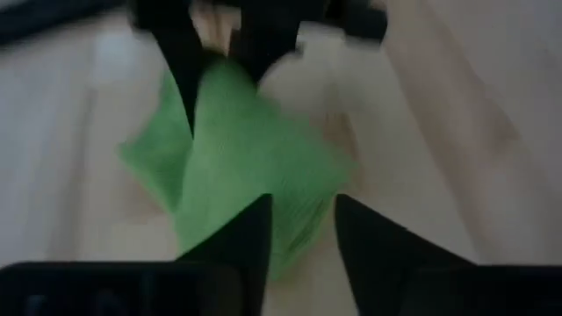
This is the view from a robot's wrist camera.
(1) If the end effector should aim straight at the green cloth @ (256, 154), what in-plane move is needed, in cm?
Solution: 2.3 left, 1.0 up
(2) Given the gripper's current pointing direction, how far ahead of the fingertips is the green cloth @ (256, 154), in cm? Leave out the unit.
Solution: 3.9
